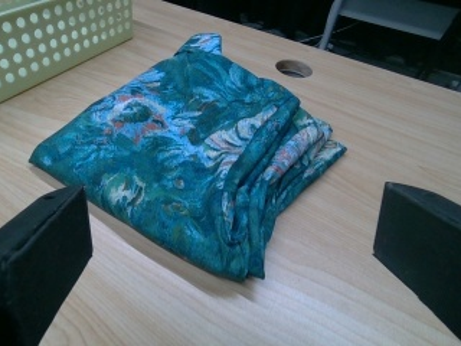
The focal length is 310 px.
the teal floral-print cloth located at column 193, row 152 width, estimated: 18.9 centimeters
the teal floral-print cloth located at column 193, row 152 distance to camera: 27.6 centimeters
